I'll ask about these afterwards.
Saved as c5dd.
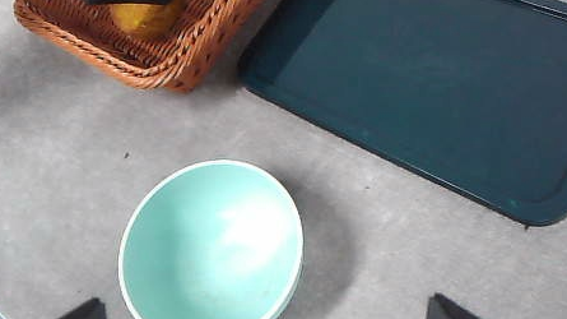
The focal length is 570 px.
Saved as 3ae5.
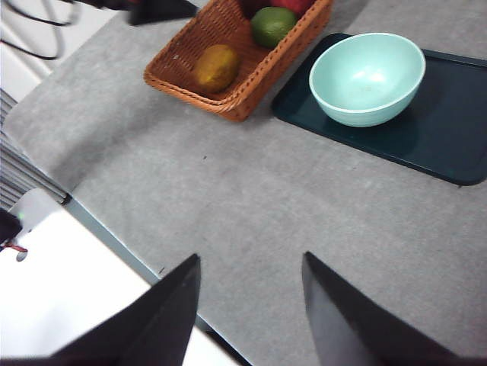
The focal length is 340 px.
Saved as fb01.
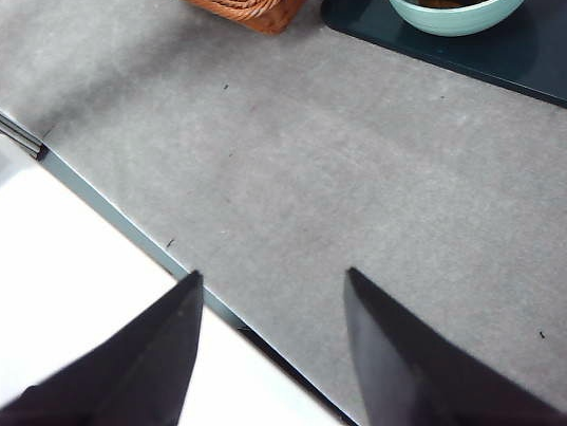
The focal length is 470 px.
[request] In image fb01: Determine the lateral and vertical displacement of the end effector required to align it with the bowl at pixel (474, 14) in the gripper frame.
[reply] 5 inches right and 2 inches up, then it's aligned.
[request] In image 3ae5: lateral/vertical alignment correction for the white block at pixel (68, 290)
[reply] It needs 9 inches left and 8 inches down.
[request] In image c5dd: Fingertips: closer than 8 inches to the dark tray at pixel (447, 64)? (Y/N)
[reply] N
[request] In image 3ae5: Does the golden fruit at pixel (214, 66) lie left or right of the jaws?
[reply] I'm going with left.
